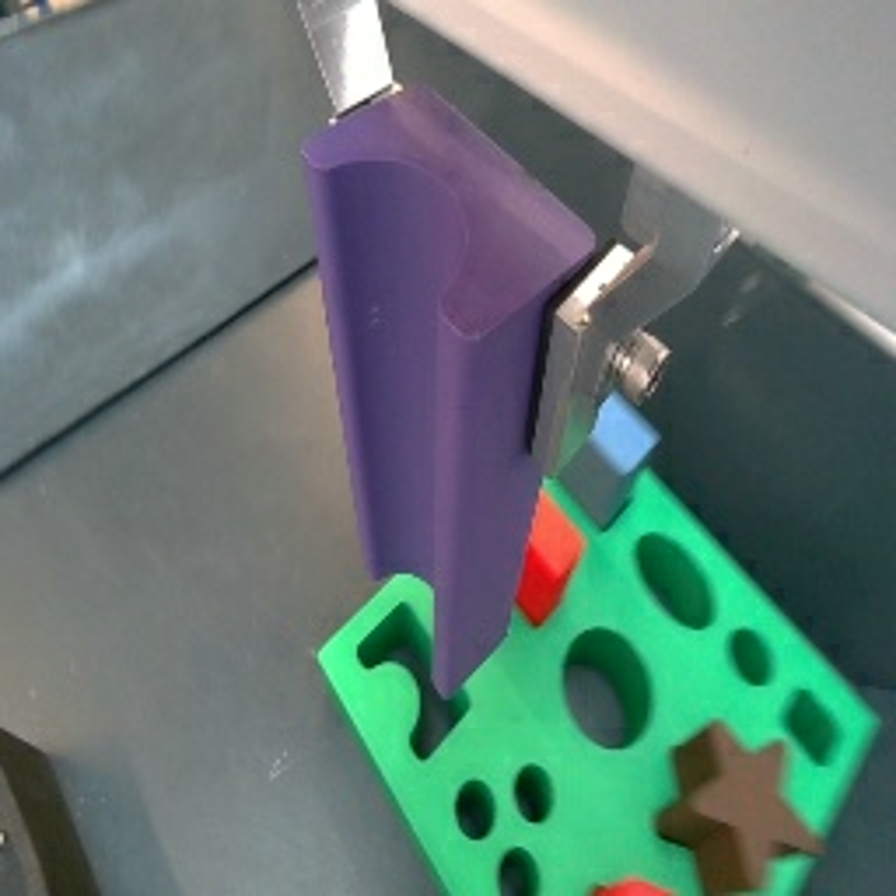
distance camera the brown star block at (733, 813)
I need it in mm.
About 239 mm.
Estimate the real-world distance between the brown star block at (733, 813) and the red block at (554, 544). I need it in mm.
About 120 mm.
